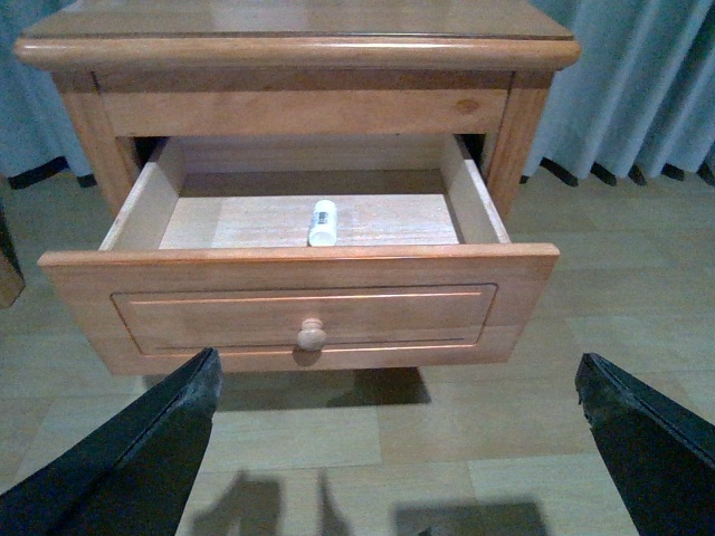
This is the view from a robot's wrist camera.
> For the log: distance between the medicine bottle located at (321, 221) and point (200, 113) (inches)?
5.9
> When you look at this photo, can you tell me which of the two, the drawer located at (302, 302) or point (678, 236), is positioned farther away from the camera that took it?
point (678, 236)
